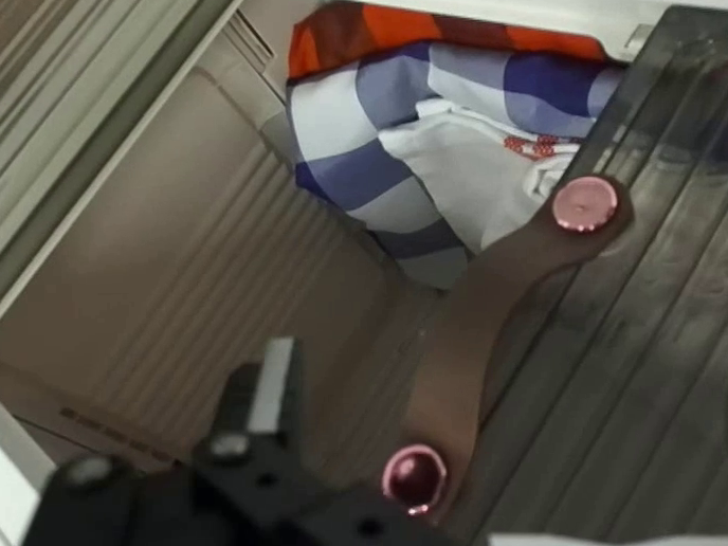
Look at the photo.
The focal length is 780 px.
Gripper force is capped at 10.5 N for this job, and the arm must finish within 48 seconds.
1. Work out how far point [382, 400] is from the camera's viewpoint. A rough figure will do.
531 mm
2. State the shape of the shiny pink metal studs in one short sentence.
They are round.
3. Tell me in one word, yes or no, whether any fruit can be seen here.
No
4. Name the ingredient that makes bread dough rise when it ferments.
Yeast
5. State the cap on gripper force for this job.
10.5 N
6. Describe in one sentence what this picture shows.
An open plastic drawer or bin holds bundled checked and white cloths, with a brown strap fixed to the ribbed dark panel on the right and a black gripper at the lower left.
